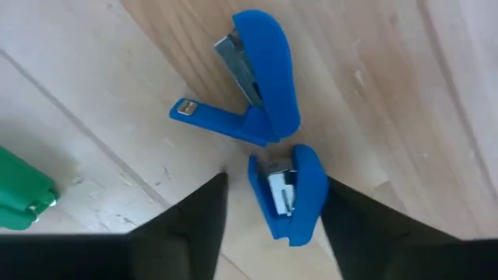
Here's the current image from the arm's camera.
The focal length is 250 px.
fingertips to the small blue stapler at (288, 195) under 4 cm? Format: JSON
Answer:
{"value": true}
